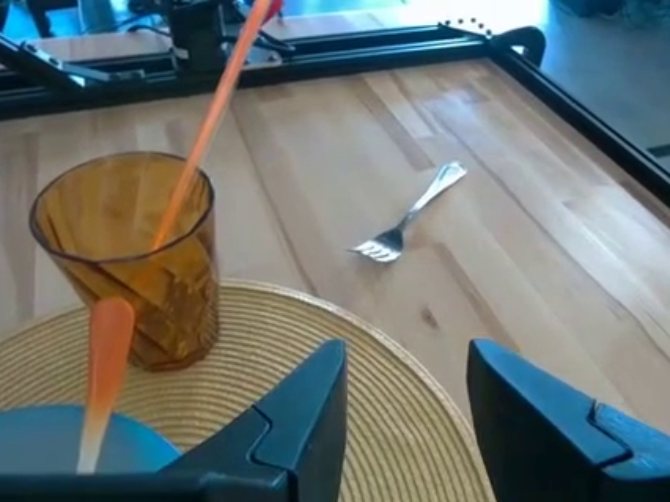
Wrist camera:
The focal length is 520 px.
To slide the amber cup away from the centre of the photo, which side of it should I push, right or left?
Right
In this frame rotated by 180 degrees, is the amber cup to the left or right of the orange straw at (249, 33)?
Right
